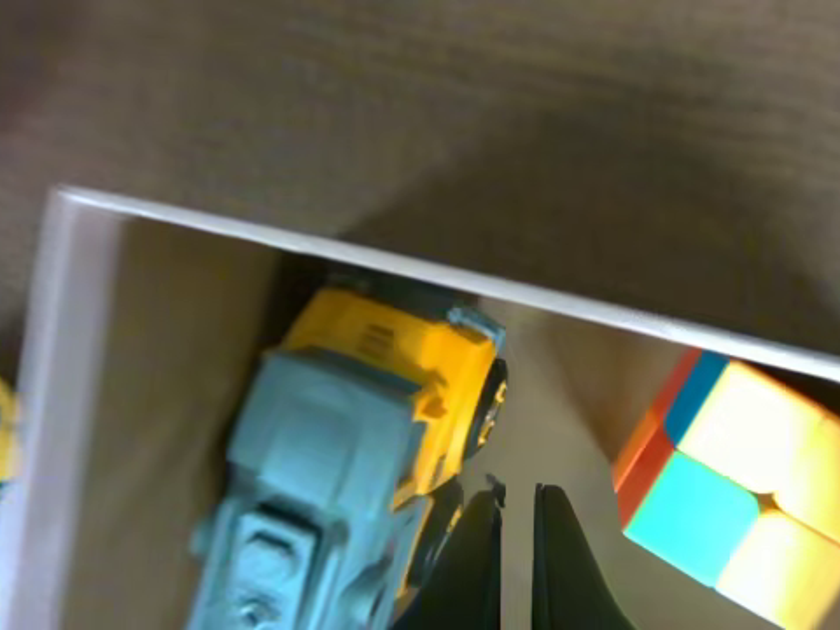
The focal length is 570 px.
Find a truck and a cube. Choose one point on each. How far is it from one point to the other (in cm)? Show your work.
Truck: at (368, 419), depth ≈ 12.8 cm
Cube: at (788, 571), depth ≈ 13.2 cm
Offset in the image plane ≈ 10.4 cm
Depth offset = 13.2 - 12.8 = 0.4 cm
Total distance = √(offset in the image plane² + depth offset²) = √(10.4² + 0.4²) = 10.4 cm
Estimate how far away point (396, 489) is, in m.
0.133
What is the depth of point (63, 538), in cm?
11.0
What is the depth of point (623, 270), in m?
0.184
